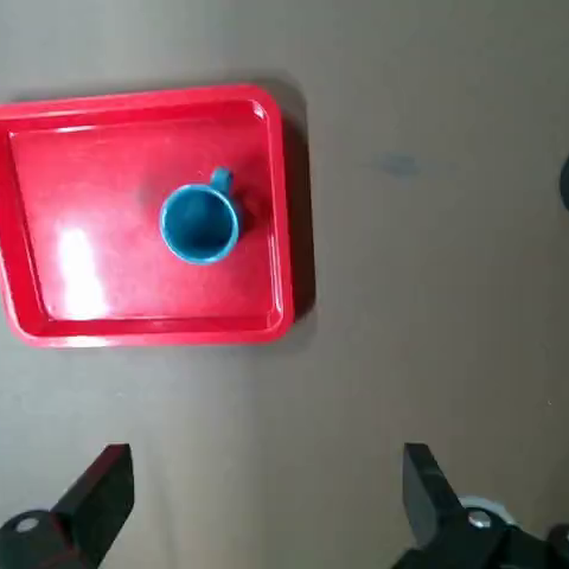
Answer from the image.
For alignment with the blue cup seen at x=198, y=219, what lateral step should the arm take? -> Left 9.8 cm
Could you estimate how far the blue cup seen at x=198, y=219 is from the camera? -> Approximately 49.1 cm
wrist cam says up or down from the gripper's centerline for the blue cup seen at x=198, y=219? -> Up
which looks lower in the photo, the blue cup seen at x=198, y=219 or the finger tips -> The finger tips
